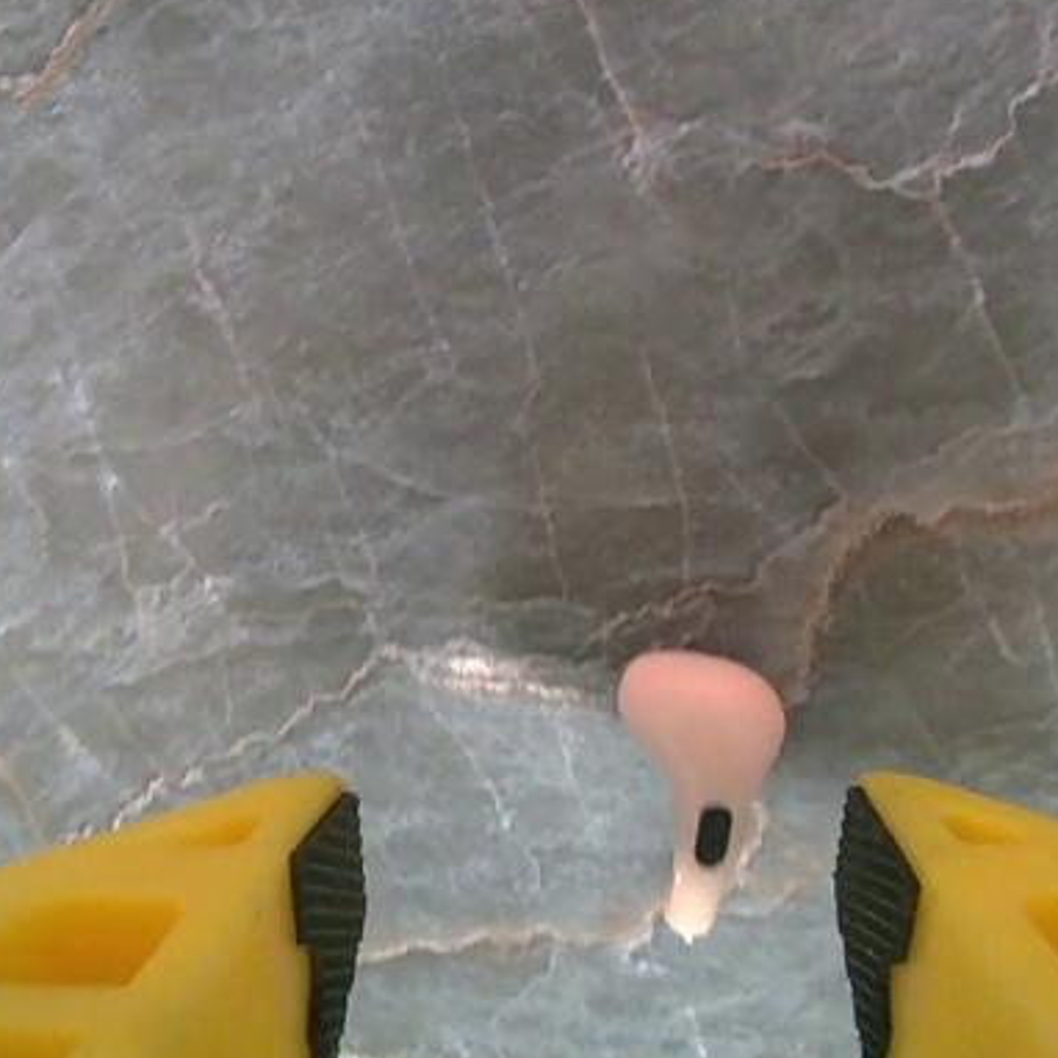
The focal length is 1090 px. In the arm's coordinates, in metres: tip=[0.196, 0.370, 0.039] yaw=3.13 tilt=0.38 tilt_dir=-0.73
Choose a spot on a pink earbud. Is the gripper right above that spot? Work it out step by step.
Pink earbud: at (696, 771)
Going straight down, the gripper lands at: (639, 745)
Gap right in the image ≈ 0.006 m
Gap up in the image ≈ -0.001 m
Image right, in the arm's axes = (cos(yaw), sin(yaw)) = (cos(3.13), sin(3.13)) = (-1.000, 0.012)
Image up, in the arm's axes = (-sin(yaw), cos(yaw)) = (-0.012, -1.000)
Move = gap right × image right + gap up × image up = 0.006 × (-1.000, 0.012) + (-0.001) × (-0.012, -1.000) = (-0.006, 0.001) m
New position = tip + move = (0.196, 0.370) + (-0.006, 0.001) = (0.190, 0.371) m
Distance to move = √((-0.006)² + 0.001²) = 0.006 m
Lined up (within 0.02 m)? 0.006 < 0.02, so yes
